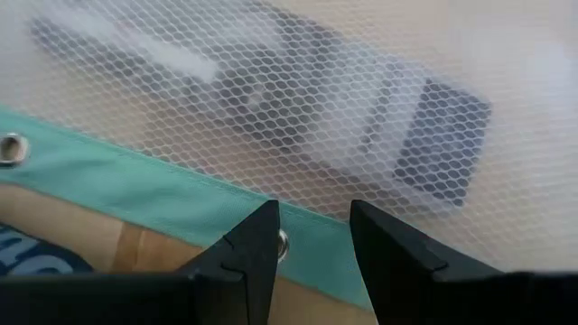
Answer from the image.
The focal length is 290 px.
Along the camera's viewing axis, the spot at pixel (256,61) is 4.9 in out.
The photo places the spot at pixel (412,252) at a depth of 2.6 in.
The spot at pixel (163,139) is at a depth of 4.6 in.
